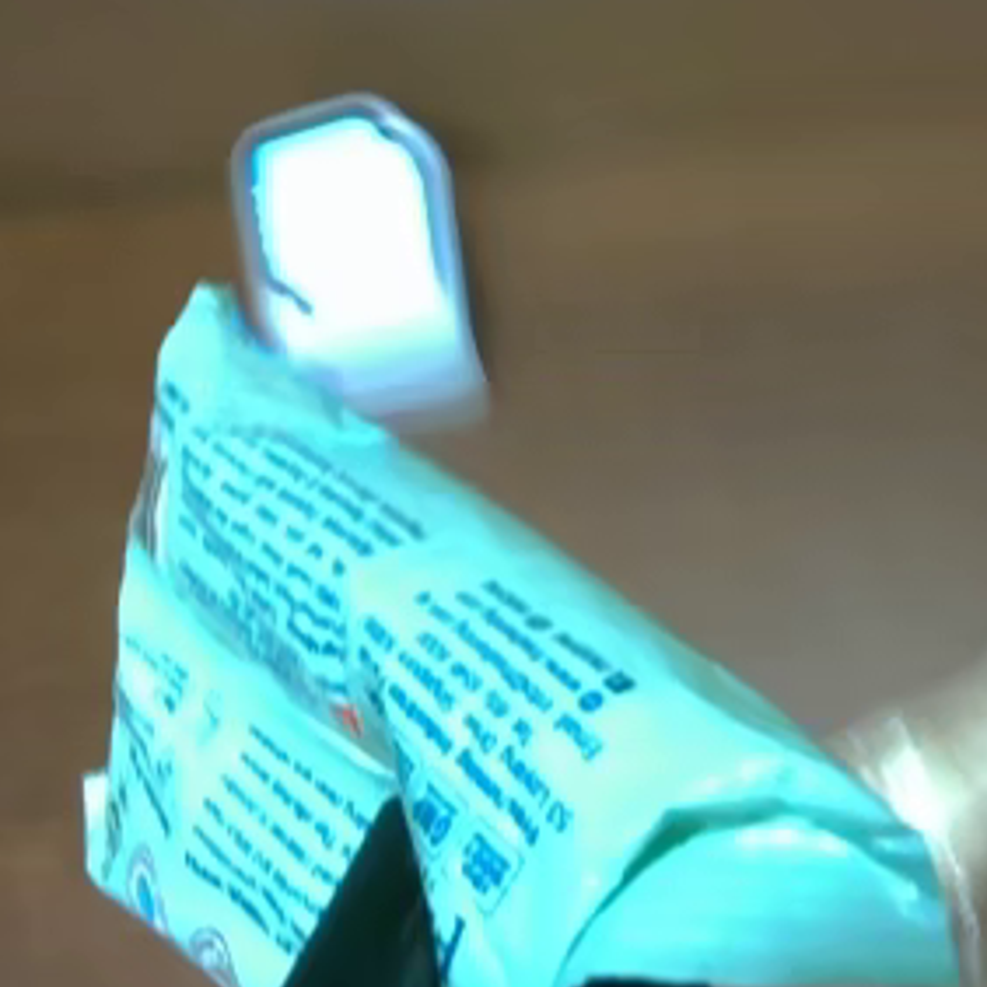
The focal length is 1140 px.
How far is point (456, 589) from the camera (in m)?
0.089
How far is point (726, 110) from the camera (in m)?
0.597
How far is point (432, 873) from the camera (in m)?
0.076
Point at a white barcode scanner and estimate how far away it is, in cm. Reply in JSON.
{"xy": [344, 204], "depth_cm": 54.8}
